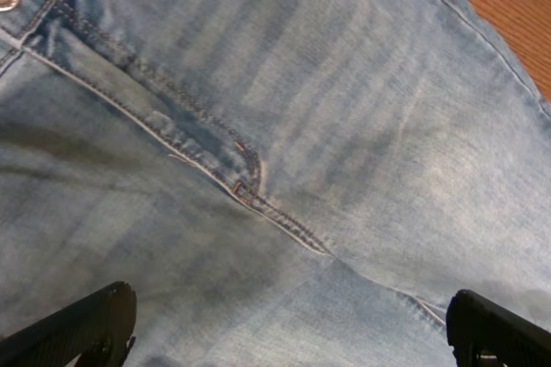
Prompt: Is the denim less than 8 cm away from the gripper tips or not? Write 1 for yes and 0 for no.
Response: 0

